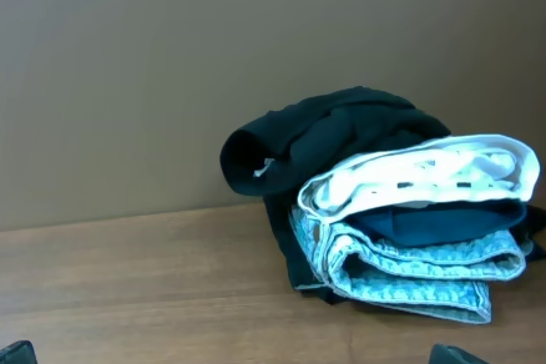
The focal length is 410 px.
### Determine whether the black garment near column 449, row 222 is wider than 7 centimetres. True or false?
false

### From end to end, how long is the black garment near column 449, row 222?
approximately 14.4 centimetres

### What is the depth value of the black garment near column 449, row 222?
approximately 34.9 centimetres

